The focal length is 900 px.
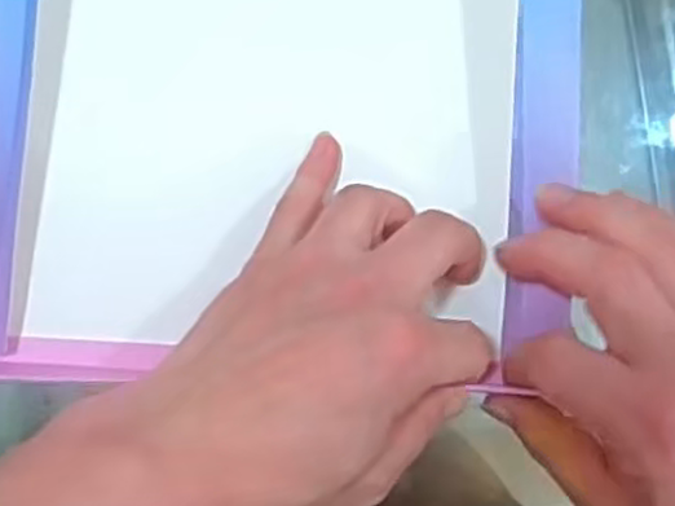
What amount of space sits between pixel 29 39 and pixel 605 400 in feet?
0.84

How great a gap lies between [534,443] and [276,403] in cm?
12.6

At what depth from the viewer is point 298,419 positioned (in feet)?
0.96

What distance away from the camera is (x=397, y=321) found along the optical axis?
303mm

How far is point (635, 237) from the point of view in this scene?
333 mm

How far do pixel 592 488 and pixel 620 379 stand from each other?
55mm

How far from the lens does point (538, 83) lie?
0.38 meters

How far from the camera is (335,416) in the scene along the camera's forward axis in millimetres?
293

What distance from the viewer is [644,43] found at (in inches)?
28.53

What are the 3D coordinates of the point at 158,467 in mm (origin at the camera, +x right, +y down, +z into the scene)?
(-53, 62, 273)

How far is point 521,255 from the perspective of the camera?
1.146 feet

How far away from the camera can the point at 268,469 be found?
0.941ft

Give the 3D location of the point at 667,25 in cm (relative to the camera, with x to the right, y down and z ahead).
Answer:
(28.3, -19.6, 76.4)

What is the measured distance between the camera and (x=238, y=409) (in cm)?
28.7

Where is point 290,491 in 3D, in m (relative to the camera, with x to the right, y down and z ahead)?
(-0.015, 0.073, 0.291)
